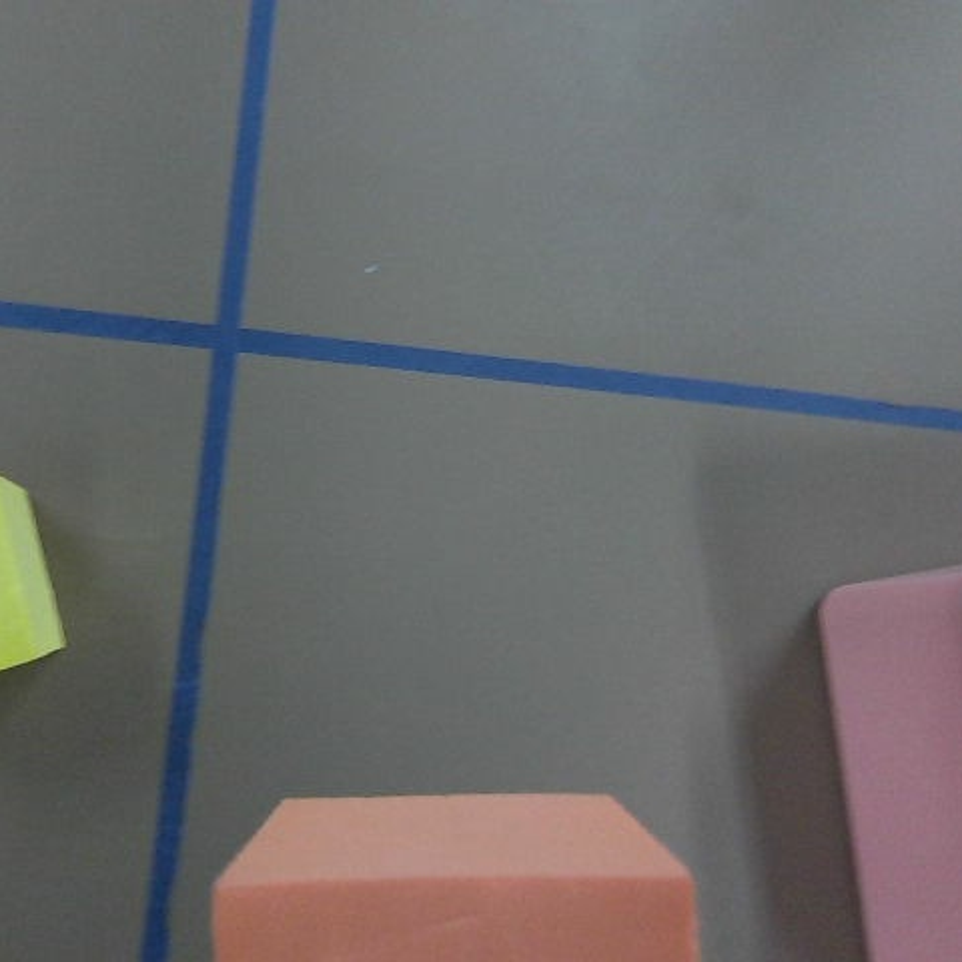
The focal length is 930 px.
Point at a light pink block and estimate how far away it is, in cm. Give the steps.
Location: (417, 876)
Edge pixels: (221, 878), (690, 878)
Apparent size = 690 − 221 = 469 px
Actual size ≈ 6.1 cm
Distance from the camera = focal length × actual size / apparent size = 930 × 6.1 / 469 = 12.1 cm
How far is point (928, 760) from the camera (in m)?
0.34
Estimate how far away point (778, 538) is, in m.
0.41
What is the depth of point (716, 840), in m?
0.39
